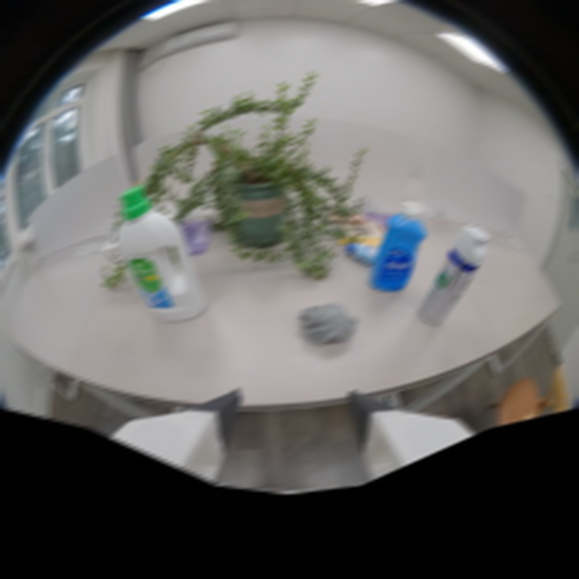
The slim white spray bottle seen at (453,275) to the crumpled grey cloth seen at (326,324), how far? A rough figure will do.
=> 24 cm
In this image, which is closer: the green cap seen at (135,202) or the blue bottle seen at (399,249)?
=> The green cap
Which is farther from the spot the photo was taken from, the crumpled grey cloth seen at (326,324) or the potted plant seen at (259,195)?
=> The potted plant
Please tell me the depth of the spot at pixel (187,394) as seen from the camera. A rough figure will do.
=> 30 cm
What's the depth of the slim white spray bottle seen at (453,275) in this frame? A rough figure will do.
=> 31 cm
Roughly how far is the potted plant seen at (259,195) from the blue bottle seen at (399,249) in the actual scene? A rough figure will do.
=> 30 cm
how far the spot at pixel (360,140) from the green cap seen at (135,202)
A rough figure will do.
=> 61 cm
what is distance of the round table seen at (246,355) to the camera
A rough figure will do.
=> 35 cm
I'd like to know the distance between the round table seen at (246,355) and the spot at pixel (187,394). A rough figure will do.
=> 12 cm
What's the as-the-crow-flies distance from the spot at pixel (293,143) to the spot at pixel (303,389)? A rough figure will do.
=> 51 cm
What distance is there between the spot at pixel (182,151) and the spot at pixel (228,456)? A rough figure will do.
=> 112 cm
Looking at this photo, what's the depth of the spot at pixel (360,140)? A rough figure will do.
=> 53 cm
